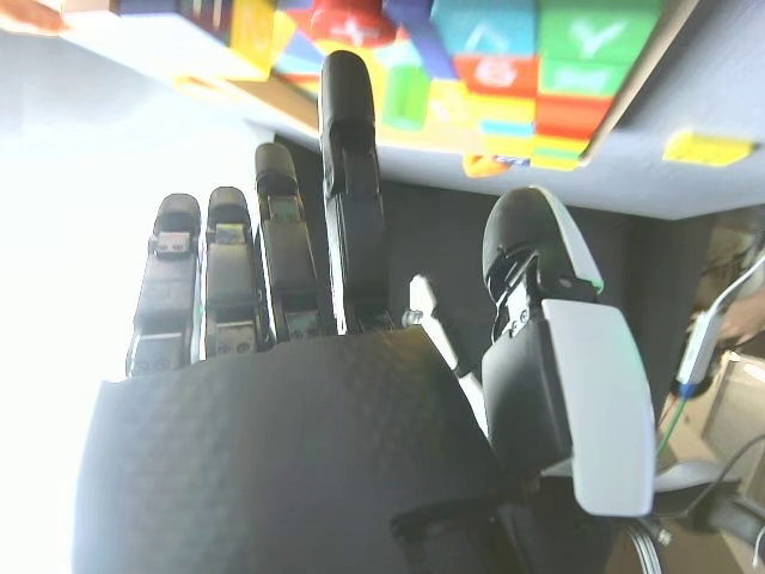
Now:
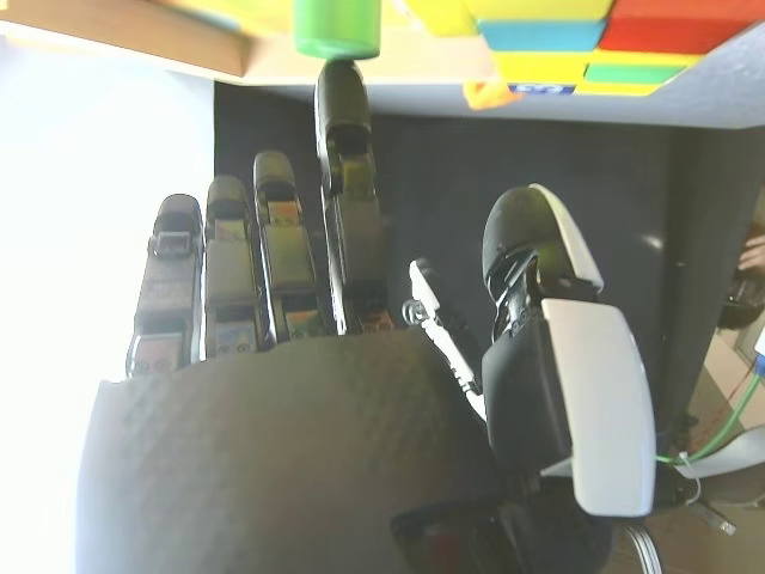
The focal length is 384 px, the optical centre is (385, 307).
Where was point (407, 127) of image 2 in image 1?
[411, 191]
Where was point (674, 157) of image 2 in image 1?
[629, 241]
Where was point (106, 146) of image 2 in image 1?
[192, 166]
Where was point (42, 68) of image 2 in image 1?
[164, 104]
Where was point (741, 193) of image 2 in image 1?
[684, 275]
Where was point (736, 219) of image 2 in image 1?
[681, 297]
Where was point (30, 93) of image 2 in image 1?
[152, 119]
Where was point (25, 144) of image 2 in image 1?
[139, 153]
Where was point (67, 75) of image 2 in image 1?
[179, 111]
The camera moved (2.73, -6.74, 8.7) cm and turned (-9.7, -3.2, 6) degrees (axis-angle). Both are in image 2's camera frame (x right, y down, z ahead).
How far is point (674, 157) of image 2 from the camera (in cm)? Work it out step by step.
Match in image 1: (629, 241)
Lens distortion: too large to triangulate
Depth ≈ 74.7 cm
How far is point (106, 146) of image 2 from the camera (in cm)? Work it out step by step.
Match in image 1: (192, 166)
Lens distortion: too large to triangulate
Depth ≈ 31.4 cm
